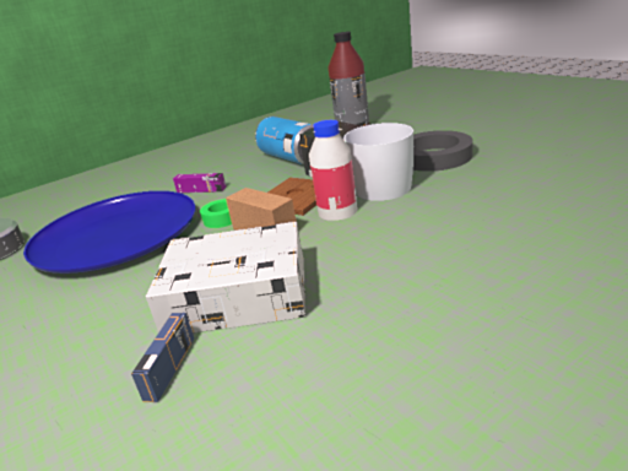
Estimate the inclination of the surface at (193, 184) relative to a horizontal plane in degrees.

89 deg

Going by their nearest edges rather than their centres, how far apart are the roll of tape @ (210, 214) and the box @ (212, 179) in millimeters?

76 mm

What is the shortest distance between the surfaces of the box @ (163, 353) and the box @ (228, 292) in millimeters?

7 mm

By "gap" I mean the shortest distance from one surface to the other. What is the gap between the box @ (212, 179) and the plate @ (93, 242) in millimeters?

32 mm

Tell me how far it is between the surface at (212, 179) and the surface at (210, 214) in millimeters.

125 mm

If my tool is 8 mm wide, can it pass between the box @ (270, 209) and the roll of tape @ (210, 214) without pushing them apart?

yes

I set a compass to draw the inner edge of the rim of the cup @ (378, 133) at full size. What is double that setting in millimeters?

89 mm

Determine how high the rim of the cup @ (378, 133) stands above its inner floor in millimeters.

77 mm

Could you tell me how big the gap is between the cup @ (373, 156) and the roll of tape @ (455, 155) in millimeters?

32 mm

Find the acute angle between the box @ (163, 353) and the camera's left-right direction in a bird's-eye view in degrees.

80 deg

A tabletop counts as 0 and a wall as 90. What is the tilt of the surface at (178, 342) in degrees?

90 deg

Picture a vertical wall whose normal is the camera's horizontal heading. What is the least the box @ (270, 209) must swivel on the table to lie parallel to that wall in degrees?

42 deg

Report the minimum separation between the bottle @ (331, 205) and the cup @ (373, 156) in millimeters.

13 mm

